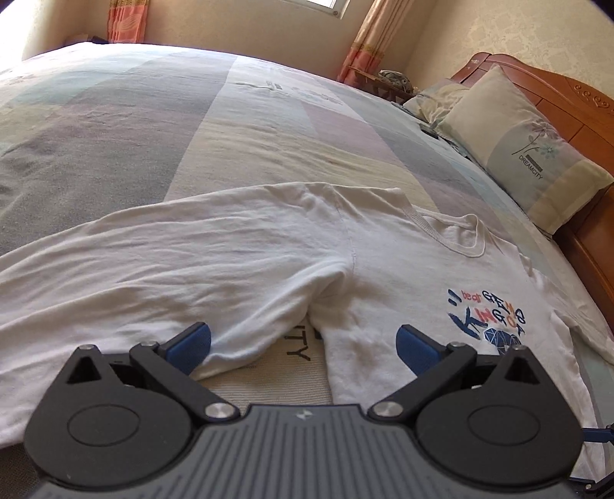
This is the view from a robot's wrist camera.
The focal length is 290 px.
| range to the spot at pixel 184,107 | 14 in. |
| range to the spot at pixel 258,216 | 9 in. |
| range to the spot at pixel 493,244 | 15 in. |
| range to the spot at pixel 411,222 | 13 in. |
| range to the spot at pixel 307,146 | 15 in. |
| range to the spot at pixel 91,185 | 7 in. |
